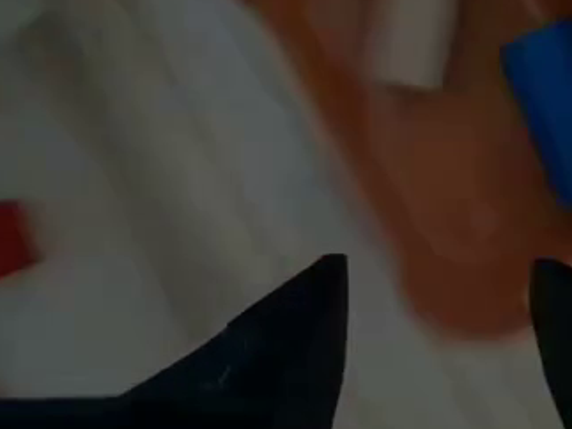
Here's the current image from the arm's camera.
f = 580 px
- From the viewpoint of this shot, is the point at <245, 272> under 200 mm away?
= no
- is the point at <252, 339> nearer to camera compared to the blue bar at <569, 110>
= yes
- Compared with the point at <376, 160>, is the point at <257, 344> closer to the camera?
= yes
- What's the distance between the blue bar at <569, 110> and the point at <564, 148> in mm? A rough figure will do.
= 13
